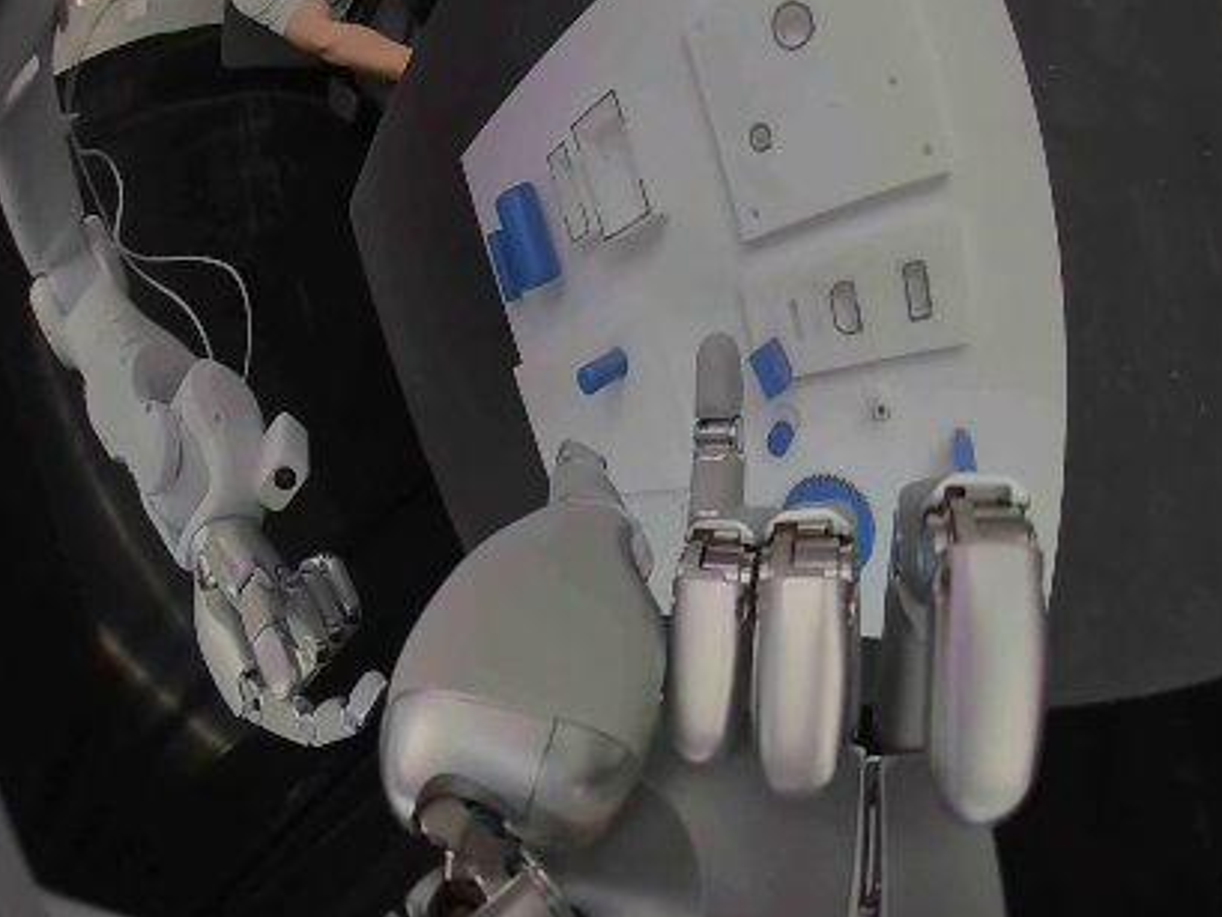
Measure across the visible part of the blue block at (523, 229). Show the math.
Physical size ~ 5.7 cm
Edge pixels: (511, 190), (540, 284)
Size in the image = sqrt((540 - 511)**2 + (284 - 190)**2) = 98 px
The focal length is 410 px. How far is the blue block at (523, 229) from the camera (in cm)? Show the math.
Distance = focal length * physical size / size in the image = 410 * 5.7 / 98 = 23.8 cm
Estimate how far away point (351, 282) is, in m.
0.672
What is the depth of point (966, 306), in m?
0.151
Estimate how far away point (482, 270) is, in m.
0.321
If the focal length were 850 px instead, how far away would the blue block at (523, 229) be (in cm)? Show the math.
Distance = focal length * physical size / size in the image = 850 * 5.7 / 98 = 49.4 cm
